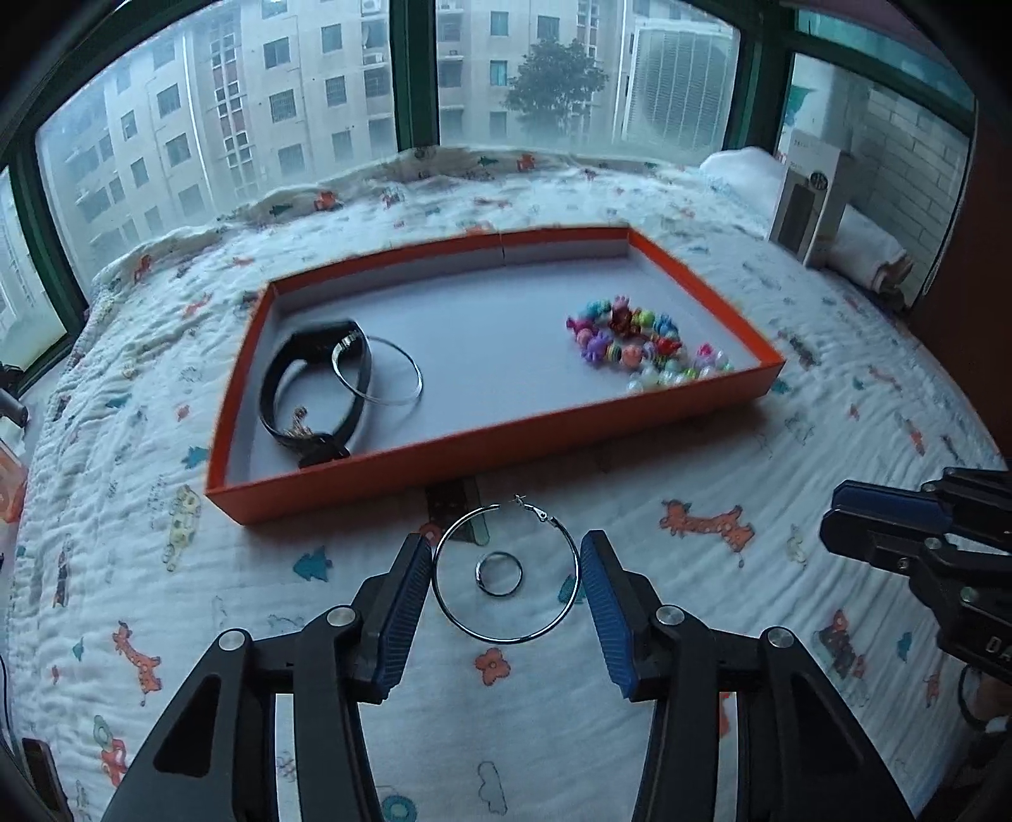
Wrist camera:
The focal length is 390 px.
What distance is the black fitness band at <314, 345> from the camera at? Estimated at 0.206 m.
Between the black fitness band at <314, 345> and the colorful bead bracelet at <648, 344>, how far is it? approx 0.192 m
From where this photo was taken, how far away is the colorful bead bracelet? It's 0.199 m away.
